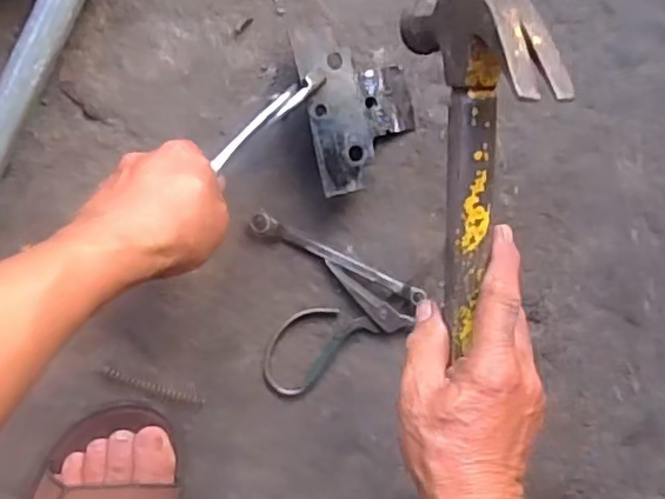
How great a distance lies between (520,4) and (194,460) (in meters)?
0.390

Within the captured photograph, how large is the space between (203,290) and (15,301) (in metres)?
0.236

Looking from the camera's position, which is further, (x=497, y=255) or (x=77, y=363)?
(x=77, y=363)

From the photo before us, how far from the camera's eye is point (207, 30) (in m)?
0.520

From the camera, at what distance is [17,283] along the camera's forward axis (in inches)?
11.88

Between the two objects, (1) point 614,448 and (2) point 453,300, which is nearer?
(2) point 453,300

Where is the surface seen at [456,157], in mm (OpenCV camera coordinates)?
(64, -48, 371)

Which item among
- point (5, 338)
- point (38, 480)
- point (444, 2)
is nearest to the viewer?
point (5, 338)

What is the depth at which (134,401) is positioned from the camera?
1.720ft

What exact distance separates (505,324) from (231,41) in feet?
0.966

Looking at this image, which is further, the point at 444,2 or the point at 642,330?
the point at 642,330

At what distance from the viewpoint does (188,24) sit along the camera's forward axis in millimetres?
519

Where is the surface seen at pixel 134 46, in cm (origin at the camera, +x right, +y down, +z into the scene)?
(-14.0, -14.4, 51.5)

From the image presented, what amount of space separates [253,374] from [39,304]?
0.254 metres

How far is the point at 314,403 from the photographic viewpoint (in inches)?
21.28

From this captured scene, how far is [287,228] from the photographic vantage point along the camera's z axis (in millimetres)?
527

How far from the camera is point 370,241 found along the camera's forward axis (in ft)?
1.758

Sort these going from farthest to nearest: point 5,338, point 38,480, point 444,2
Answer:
1. point 38,480
2. point 444,2
3. point 5,338

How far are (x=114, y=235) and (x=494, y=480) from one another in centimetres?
22.1

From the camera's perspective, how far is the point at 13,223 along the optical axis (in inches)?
20.31

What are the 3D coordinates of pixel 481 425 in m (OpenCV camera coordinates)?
(0.074, 0.087, 0.352)

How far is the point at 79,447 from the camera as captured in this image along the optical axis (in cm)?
51.0

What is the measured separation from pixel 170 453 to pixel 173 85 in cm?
26.4
